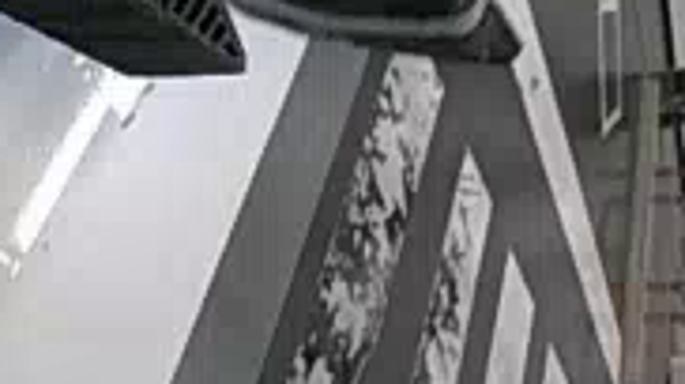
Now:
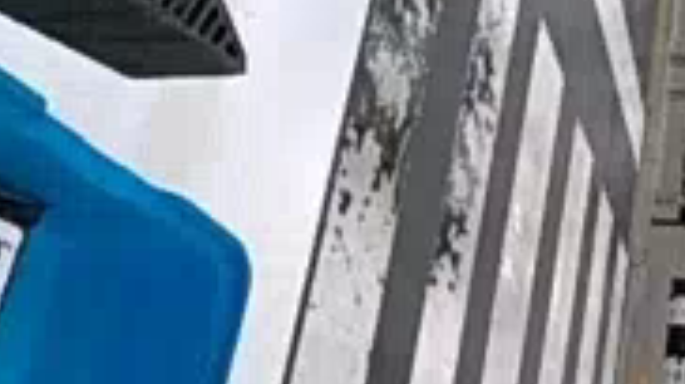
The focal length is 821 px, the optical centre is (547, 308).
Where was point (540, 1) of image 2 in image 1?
[507, 233]
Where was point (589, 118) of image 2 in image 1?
[561, 341]
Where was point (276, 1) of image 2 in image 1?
[93, 236]
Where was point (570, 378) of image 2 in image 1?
out of view
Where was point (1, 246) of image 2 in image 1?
out of view
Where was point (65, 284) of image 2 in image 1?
out of view
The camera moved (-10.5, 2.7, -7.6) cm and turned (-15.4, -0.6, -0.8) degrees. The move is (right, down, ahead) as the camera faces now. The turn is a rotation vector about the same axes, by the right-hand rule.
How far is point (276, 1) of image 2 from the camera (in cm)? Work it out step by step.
Match in image 1: (93, 236)
Lens distortion: small
With the camera's turn undone = (93, 236) rotated by (15.4, 0.6, 0.8) degrees = (78, -3)
Parallax in x = 78 - 276 = -198 px
Pixels from centre = 78 - 547 = -469 px
Depth = (focal length · move right - pixels from centre · move ahead) / parallax = (821 · (-10.5) - (-469) · (-7.6)) / (-198) = (-8620.5 - 3564.4) / (-198) = -12184.9 / (-198) = 61.5 cm
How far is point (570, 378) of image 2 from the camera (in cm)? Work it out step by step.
Match in image 1: out of view, so can't triangulate
Depth by eye ≈ 511.0 cm
